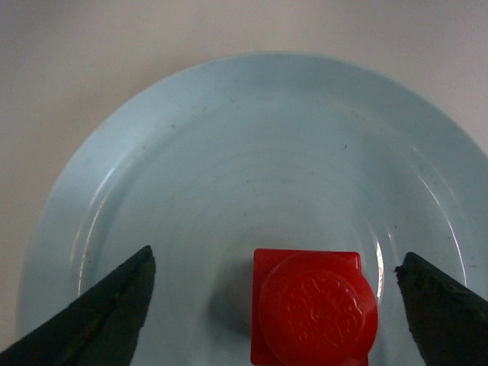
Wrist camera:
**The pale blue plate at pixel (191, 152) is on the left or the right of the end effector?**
left

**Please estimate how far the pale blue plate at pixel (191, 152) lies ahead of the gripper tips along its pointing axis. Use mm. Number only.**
52

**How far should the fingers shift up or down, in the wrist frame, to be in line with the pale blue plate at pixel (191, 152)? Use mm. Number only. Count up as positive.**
16

